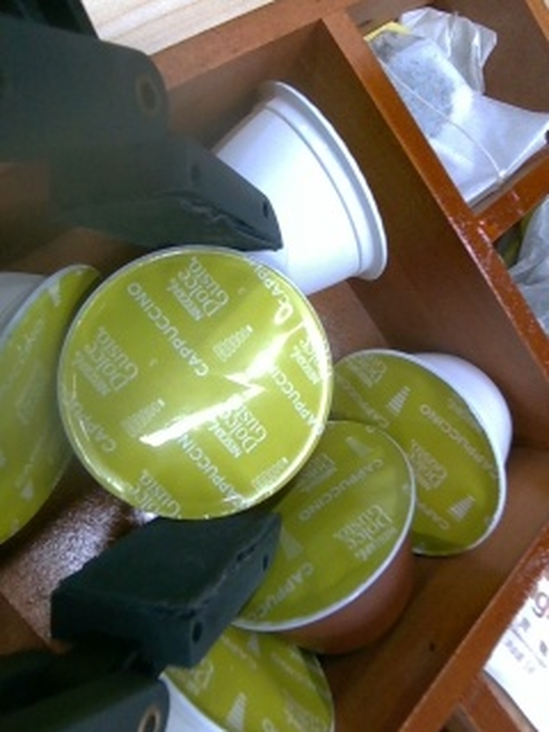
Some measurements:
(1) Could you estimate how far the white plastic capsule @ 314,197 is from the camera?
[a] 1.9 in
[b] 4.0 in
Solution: b
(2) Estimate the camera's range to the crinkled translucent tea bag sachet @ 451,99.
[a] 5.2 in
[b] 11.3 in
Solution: a
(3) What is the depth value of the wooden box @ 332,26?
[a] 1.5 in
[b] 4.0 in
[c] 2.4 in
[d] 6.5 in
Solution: b
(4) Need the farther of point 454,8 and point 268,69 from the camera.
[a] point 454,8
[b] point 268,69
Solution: a
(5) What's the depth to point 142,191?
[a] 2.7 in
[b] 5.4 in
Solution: a
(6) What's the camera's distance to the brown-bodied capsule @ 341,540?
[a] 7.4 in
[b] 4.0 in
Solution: b
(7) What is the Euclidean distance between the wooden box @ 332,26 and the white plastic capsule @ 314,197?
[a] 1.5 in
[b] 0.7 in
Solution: a
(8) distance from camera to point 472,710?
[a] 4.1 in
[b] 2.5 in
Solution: a
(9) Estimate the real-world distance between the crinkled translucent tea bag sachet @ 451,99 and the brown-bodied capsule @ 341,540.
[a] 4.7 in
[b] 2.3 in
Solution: a
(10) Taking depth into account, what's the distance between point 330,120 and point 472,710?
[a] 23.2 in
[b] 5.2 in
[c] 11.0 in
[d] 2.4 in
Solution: b
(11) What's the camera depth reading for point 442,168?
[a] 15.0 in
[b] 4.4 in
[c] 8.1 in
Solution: b
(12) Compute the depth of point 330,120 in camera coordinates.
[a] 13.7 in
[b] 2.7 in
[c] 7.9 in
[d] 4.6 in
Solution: d
